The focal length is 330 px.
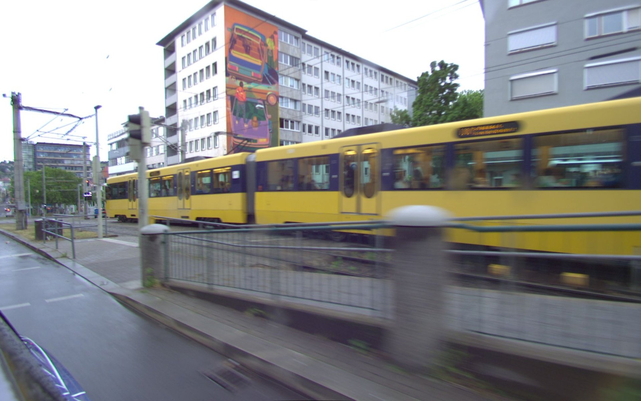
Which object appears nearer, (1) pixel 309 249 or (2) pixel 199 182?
(1) pixel 309 249

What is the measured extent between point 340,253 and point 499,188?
4.52 metres

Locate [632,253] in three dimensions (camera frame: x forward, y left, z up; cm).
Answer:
(188, -179, -29)

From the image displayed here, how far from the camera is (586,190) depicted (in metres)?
6.64

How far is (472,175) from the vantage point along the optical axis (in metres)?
8.13

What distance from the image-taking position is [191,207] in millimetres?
17059

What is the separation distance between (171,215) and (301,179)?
8.61 metres

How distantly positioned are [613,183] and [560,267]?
2.25 metres

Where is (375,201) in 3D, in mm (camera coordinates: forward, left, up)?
(9912, -1772, -60)

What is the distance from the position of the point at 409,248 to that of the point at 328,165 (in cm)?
586

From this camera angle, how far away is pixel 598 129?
651 centimetres

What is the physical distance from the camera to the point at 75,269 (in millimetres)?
7922

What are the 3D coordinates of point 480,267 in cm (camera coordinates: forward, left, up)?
(831, -412, -165)

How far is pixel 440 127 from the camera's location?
8.54m

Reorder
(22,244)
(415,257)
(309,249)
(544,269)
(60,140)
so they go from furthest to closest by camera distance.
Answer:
(60,140) > (22,244) > (309,249) > (415,257) > (544,269)

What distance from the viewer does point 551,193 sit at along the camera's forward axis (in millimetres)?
6999

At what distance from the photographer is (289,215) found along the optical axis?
12.2 m

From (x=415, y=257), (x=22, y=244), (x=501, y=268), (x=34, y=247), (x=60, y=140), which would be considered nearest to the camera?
(x=501, y=268)

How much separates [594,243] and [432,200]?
270 inches

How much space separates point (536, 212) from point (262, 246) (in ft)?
26.2

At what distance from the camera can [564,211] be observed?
684 cm
